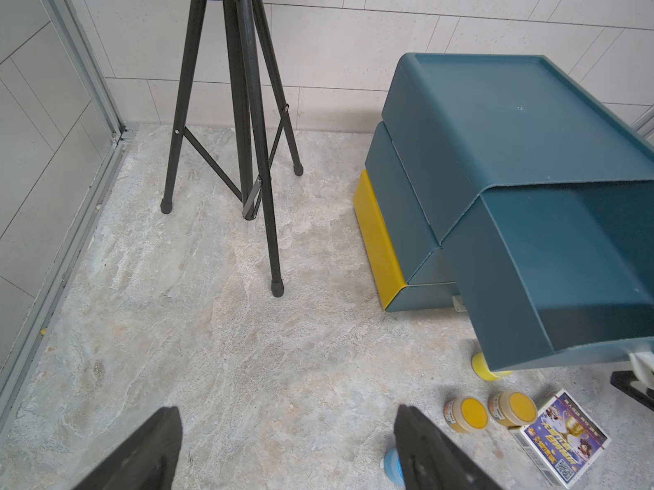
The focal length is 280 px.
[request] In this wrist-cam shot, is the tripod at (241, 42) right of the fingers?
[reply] no
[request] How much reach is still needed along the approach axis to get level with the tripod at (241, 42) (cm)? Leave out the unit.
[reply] 22.2
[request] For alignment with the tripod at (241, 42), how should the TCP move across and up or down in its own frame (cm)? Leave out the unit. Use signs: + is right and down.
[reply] (-4.0, -13.5)
